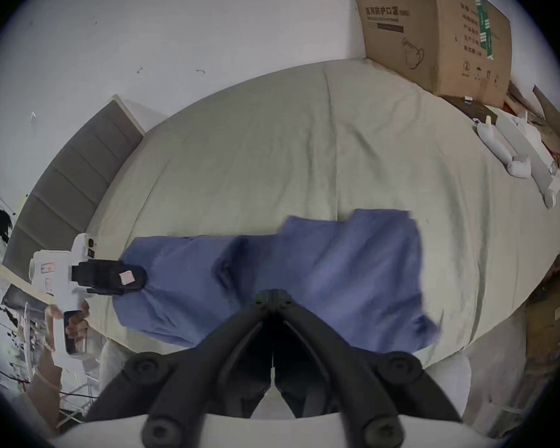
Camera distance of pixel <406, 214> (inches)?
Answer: That's 8.1 in.
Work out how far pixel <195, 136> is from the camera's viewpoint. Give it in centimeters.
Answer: The camera is 53.1 cm from pixel <195, 136>.
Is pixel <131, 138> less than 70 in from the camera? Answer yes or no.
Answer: yes
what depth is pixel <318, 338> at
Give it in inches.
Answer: 2.5 in, roughly.
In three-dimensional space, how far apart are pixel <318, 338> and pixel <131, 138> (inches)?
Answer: Roughly 53.1 in.
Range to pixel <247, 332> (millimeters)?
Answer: 68 mm, roughly.
